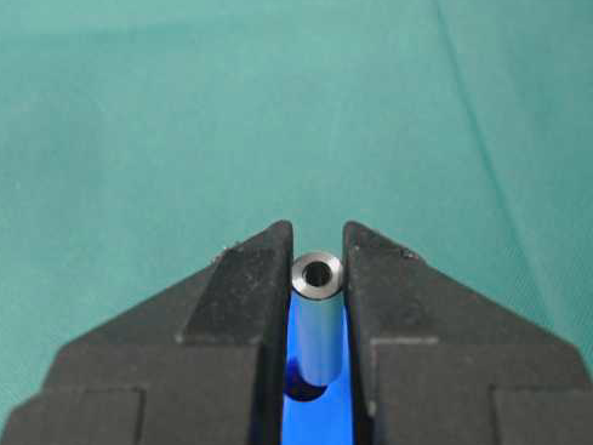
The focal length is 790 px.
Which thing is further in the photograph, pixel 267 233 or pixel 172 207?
pixel 172 207

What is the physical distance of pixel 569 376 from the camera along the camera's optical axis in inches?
3.45

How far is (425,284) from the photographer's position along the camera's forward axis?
11.6cm

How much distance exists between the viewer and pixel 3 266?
287 millimetres

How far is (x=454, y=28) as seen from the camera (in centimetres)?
34.3

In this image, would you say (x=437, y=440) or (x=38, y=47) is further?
(x=38, y=47)

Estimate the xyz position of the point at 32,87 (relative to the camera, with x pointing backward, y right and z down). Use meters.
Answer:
(-0.332, -0.111, -0.056)

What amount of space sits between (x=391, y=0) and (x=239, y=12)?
0.068 m

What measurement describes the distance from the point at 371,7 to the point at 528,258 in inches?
5.48

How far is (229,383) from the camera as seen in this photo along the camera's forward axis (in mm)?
88

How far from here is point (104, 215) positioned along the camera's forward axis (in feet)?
0.974

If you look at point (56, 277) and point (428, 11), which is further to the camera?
point (428, 11)

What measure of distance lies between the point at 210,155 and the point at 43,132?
69 millimetres

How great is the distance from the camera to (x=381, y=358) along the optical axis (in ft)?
0.318

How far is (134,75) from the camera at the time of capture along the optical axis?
0.334 m

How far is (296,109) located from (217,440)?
25.1cm

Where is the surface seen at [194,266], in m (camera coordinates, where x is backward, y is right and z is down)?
(-0.284, -0.037, 0.016)

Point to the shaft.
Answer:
(317,318)
